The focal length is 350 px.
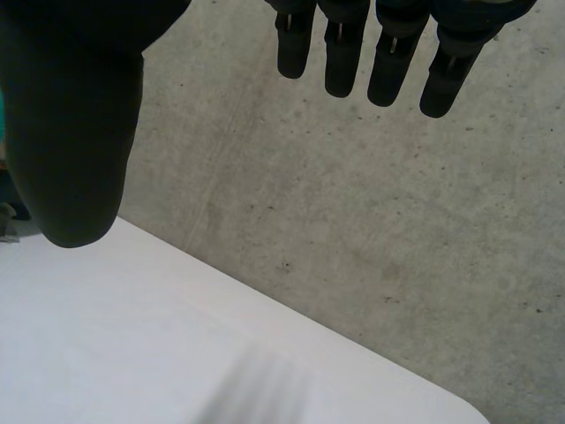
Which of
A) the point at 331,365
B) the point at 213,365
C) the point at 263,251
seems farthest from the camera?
the point at 263,251

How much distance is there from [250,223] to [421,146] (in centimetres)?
35.3

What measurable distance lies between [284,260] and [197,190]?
231mm

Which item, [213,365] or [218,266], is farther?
[218,266]

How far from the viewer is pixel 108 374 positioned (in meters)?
0.357

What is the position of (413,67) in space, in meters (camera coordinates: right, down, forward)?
(0.235, -0.248, 0.607)

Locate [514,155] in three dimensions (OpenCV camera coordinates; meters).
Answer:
(0.398, -0.090, 0.585)

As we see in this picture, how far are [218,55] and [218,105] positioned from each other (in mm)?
98

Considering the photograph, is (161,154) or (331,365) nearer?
(331,365)

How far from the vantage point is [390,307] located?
2.157 feet

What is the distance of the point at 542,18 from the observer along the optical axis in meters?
0.557

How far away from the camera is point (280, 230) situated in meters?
0.692

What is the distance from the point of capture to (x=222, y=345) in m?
0.484

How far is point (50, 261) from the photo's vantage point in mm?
500

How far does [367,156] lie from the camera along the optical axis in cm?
64.0

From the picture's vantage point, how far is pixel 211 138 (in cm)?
70.6

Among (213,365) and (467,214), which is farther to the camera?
(467,214)

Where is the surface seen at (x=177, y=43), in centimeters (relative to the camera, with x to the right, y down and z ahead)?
(-20.8, -33.6, 70.2)

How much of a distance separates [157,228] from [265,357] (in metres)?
0.390

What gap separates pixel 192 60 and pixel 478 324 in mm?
742

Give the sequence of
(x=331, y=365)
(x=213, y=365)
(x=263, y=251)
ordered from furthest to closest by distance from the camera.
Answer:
(x=263, y=251), (x=331, y=365), (x=213, y=365)

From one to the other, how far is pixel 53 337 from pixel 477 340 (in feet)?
2.176

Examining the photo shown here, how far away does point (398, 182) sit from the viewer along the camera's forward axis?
0.632 metres
